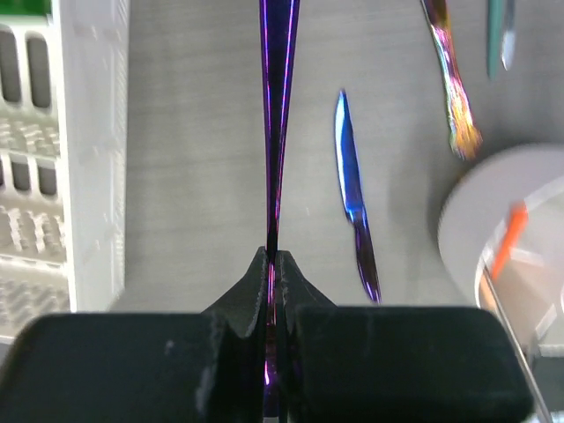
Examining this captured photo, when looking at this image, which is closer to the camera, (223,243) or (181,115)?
(181,115)

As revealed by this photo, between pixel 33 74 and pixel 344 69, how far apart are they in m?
0.25

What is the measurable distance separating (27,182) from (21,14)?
17.4 centimetres

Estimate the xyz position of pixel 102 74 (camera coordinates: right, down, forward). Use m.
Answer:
(-0.127, -0.098, 0.242)

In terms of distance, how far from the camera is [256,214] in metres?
0.33

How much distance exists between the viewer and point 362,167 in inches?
12.23

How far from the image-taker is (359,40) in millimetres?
270

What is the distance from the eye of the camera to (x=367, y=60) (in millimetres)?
276

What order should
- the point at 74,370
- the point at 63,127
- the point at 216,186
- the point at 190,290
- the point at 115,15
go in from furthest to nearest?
the point at 190,290
the point at 216,186
the point at 115,15
the point at 63,127
the point at 74,370

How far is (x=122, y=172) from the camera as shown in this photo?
1.015 ft

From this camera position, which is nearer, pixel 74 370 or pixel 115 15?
pixel 74 370

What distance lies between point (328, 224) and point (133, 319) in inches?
12.02

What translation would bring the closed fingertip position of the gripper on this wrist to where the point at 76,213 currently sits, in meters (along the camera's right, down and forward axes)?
(-0.141, -0.018, 0.091)

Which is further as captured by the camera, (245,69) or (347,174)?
(347,174)

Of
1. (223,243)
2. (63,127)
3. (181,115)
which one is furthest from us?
(223,243)

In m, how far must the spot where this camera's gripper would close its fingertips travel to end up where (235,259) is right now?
0.21

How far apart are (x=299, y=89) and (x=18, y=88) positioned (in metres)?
0.23

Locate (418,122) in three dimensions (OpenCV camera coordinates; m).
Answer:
(0.116, -0.078, 0.294)

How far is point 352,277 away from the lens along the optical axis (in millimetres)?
357

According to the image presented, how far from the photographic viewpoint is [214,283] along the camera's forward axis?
36.1 cm

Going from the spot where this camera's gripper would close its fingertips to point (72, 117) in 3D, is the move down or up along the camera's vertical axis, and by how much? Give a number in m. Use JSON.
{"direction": "up", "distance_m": 0.079}

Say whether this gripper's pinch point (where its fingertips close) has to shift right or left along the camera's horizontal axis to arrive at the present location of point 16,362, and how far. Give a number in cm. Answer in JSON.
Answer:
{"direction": "left", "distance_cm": 2.1}

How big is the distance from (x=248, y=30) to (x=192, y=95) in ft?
0.22

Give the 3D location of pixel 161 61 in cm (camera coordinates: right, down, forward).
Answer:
(-9.7, -12.2, 27.6)

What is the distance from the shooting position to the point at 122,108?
0.28 m

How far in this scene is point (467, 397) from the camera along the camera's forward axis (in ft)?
0.10

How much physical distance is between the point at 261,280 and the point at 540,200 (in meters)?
0.21
